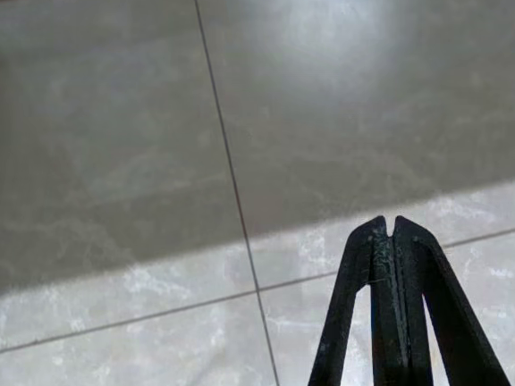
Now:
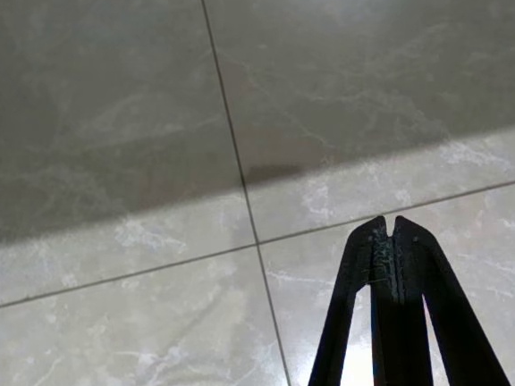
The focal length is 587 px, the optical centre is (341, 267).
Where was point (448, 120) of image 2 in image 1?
[436, 177]
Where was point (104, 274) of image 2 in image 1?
[110, 319]
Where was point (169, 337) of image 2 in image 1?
[171, 379]
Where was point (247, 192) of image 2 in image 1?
[248, 243]
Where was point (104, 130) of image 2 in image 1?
[115, 185]
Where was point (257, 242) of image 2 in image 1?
[258, 289]
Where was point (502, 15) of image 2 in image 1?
[484, 85]
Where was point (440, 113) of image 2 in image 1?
[428, 171]
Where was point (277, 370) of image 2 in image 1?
out of view
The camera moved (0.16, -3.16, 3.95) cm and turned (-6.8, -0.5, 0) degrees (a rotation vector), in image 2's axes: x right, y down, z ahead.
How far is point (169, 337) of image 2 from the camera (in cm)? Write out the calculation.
Match in image 1: (171, 379)
Lens distortion: small
Corrected for the turn = (171, 379) rotated by (6.8, 0.5, 0) degrees = (179, 308)
Shift in y = 308 - 337 = -29 px
Pixels from centre = 308 - 267 = 41 px
Depth = (focal length * move down - pixels from centre * move ahead) / shift = (587 * (-3.16) - 41 * 3.95) / (-29) = (-1854.92 - 161.95) / (-29) = -2016.87 / (-29) = 69.5 cm
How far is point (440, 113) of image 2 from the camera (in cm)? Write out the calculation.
Match in image 1: (428, 171)
Lens distortion: small
Corrected for the turn = (428, 171) rotated by (6.8, 0.5, 0) degrees = (436, 98)
Shift in y = 98 - 113 = -15 px
Pixels from centre = 98 - 267 = -169 px
Depth = (focal length * move down - pixels from centre * move ahead) / shift = (587 * (-3.16) - (-169) * 3.95) / (-15) = (-1854.92 - (-667.55)) / (-15) = -1187.37 / (-15) = 79.2 cm
